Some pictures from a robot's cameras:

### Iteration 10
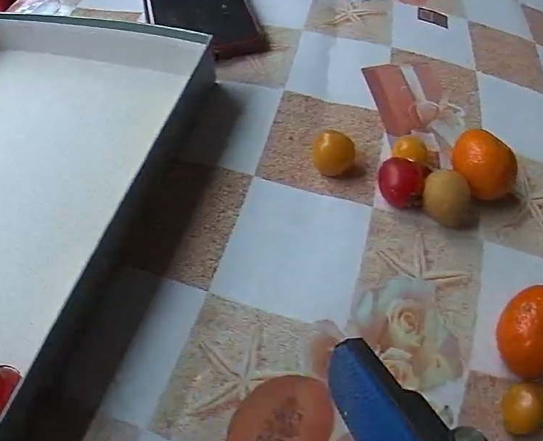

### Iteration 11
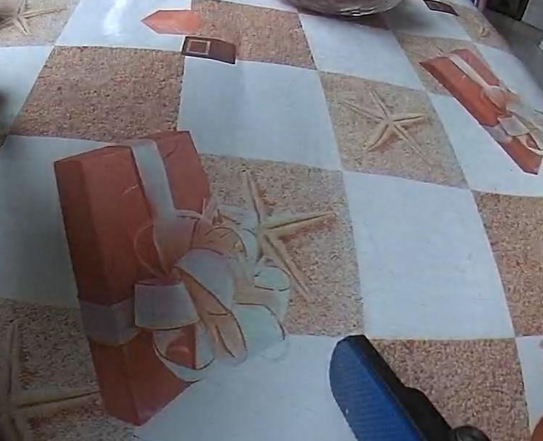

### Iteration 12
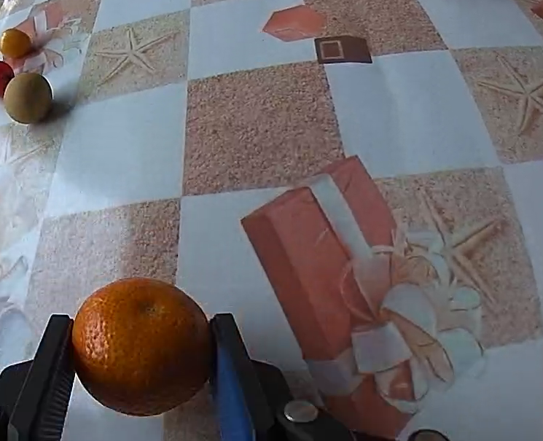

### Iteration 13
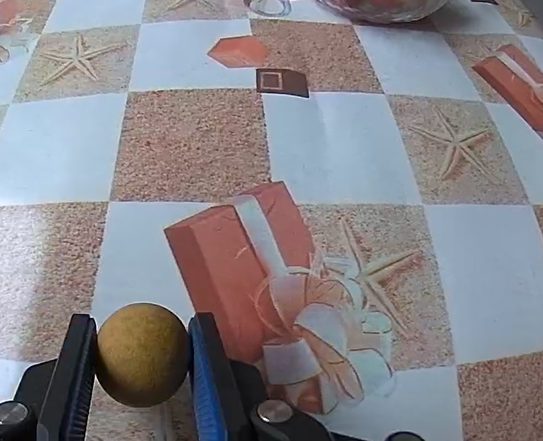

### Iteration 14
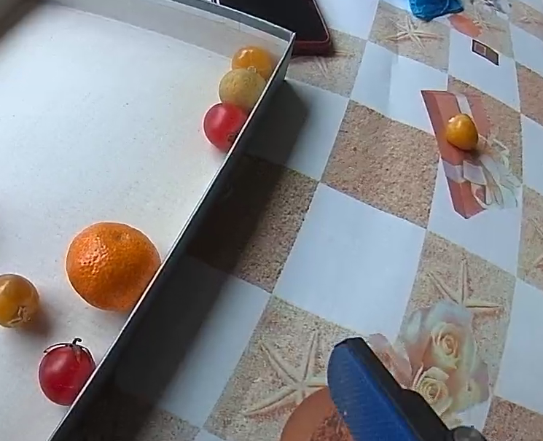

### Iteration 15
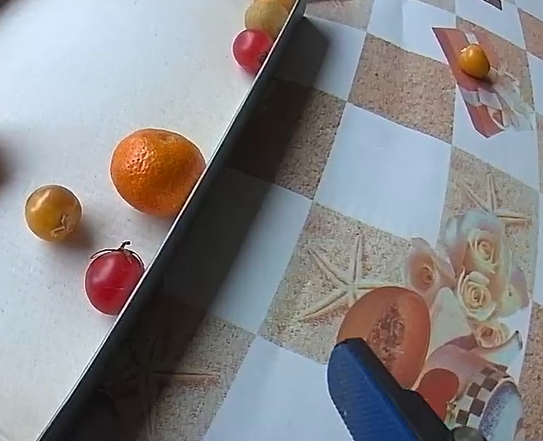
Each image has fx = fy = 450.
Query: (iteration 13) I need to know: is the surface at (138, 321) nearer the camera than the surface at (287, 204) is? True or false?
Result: true
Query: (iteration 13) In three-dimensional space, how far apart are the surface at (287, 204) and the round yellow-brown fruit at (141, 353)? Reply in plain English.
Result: I get 90 mm.
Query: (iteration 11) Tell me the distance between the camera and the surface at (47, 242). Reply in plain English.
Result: It's roughly 122 mm from the lens.
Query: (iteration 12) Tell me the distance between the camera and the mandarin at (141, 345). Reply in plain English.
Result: Roughly 97 mm from the viewpoint.
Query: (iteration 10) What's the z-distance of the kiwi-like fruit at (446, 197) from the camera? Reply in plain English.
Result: Estimated at 202 mm.
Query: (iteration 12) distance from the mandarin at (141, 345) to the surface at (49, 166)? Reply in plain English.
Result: Roughly 129 mm in a straight line.
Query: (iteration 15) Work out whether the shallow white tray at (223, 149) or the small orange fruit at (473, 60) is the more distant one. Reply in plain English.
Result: The small orange fruit is deeper.
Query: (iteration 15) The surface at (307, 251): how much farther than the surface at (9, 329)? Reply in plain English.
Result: By about 39 mm.
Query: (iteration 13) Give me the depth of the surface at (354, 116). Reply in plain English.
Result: 205 mm.
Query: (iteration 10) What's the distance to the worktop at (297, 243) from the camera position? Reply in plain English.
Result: I'd say 211 mm.
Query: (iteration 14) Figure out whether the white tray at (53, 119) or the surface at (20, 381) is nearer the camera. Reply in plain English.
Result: I'd say the surface at (20, 381).
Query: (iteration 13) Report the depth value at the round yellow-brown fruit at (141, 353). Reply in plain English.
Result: I'd estimate 101 mm.
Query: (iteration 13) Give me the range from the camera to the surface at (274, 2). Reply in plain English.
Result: Roughly 260 mm from the viewpoint.
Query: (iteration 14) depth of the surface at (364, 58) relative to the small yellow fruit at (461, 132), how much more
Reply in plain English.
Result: About 38 mm further away.
